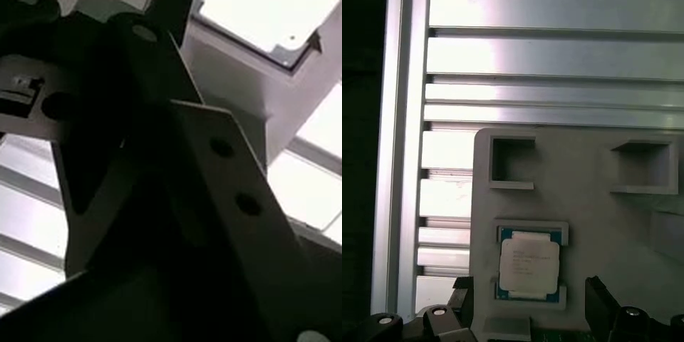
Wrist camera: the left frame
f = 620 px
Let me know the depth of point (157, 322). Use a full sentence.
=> By my estimate, point (157, 322) is 7.1cm from the camera.
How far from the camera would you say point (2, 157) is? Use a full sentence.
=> The depth of point (2, 157) is 27.7cm.
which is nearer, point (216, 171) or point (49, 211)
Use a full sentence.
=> Of point (216, 171) and point (49, 211), the one in front from the camera's view is point (216, 171).
